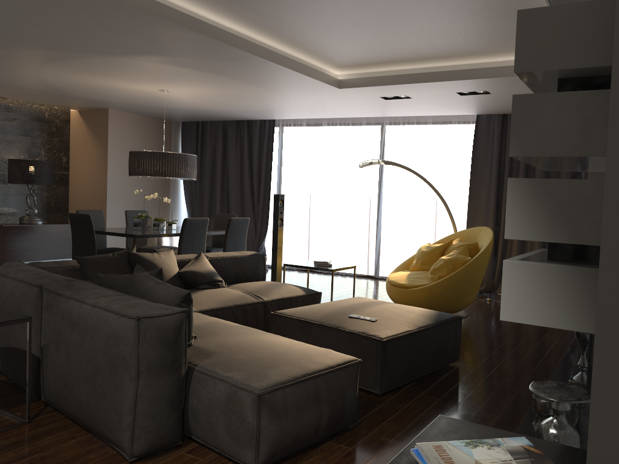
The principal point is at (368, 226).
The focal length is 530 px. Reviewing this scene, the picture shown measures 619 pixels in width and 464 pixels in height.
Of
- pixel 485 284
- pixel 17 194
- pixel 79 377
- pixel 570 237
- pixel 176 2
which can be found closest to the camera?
pixel 570 237

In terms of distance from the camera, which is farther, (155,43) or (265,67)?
(265,67)

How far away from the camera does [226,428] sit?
242cm

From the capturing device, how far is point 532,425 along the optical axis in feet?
7.09

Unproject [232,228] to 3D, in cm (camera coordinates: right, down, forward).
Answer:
(-165, 2, 649)

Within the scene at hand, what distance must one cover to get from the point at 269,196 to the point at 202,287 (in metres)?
4.87

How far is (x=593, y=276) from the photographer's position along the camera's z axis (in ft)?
3.56

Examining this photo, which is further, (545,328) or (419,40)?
(545,328)

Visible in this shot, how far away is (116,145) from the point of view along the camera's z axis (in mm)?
8468

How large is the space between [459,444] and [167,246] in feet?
19.7

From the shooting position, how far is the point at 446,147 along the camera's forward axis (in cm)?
804

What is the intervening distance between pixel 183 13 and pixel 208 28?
0.87 feet

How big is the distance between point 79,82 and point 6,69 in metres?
0.74

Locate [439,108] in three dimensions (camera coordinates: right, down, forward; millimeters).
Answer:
(947, -1558, 7001)

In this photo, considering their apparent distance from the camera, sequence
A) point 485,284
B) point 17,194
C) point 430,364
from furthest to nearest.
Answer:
point 17,194 > point 485,284 > point 430,364

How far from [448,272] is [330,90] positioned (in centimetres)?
250

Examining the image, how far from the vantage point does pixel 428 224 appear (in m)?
8.19

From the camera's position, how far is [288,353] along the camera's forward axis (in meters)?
2.80

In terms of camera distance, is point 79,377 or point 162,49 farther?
point 162,49

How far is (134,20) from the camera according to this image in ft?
13.0

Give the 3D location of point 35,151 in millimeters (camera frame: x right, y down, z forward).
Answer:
(-5180, -1177, 8298)

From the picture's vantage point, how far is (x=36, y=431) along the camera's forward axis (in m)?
2.69

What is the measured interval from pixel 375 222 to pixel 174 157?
3350 millimetres
